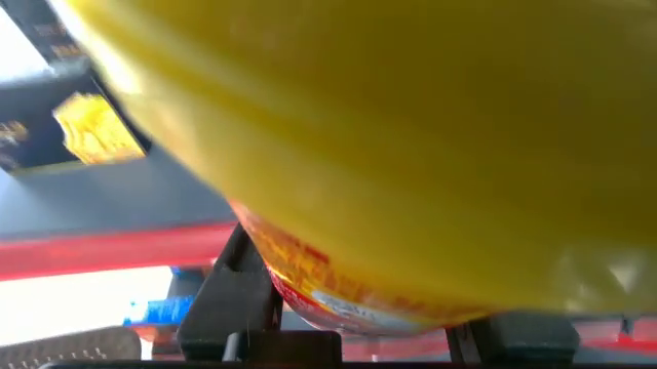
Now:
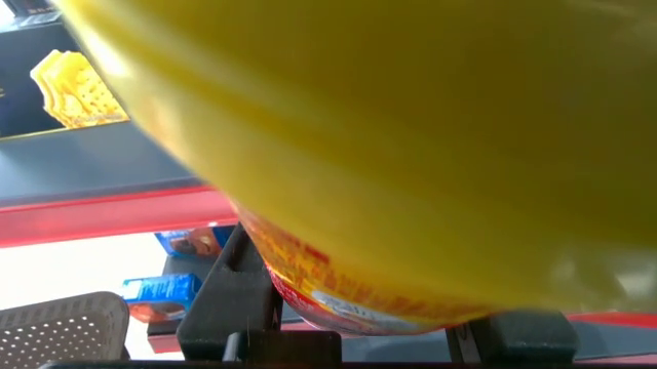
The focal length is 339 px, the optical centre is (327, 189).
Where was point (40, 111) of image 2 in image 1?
[60, 147]
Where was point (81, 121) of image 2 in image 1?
[99, 157]
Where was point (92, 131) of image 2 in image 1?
[110, 168]
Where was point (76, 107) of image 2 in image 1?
[94, 144]
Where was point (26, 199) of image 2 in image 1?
[45, 234]
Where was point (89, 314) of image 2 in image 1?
[103, 346]
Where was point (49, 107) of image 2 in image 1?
[69, 144]
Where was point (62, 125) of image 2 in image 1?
[80, 161]
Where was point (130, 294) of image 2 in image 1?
[137, 316]
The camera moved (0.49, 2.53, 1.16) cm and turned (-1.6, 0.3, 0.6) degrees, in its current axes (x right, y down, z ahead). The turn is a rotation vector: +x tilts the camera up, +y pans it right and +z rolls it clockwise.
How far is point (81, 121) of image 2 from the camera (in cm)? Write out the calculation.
In image 1: (99, 157)
Lens distortion: small
Without the rotation = (99, 157) rotated by (1.6, -0.3, -0.6) degrees = (95, 150)
Parallax in y = 150 - 121 = 29 px
Pixels from centre = 150 - 189 = -39 px
Depth = (focal length * move down - pixels from centre * move ahead) / parallax = (339 * 2.53 - (-39) * 1.16) / 29 = (857.67 - (-45.24)) / 29 = 902.91 / 29 = 31.1 cm
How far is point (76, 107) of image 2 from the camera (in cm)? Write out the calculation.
In image 1: (94, 144)
Lens distortion: small
Without the rotation = (94, 144) rotated by (1.6, -0.3, -0.6) degrees = (90, 137)
Parallax in y = 137 - 107 = 30 px
Pixels from centre = 137 - 189 = -52 px
Depth = (focal length * move down - pixels from centre * move ahead) / parallax = (339 * 2.53 - (-52) * 1.16) / 30 = (857.67 - (-60.32)) / 30 = 917.99 / 30 = 30.6 cm
